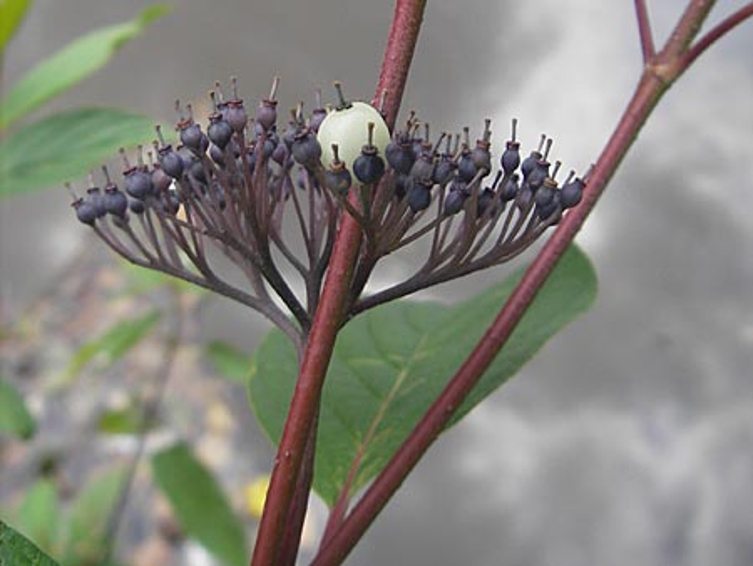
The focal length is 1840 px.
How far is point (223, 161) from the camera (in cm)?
18.5
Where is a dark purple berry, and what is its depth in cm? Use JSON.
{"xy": [368, 161], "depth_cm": 17.1}
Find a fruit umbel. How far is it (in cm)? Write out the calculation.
Pixel: (310, 200)
Opposite edges: (74, 205), (581, 190)
Size in pixels = √((581 - 74)² + (205 - 190)²) = 507 px
Real size ≈ 5.1 cm
Distance = focal length · real size / size in pixels = 1840 · 5.1 / 507 = 18.5 cm
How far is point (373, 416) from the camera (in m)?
0.240
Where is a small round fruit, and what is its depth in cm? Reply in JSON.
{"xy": [352, 133], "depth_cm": 17.3}
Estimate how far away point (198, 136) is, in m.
0.184
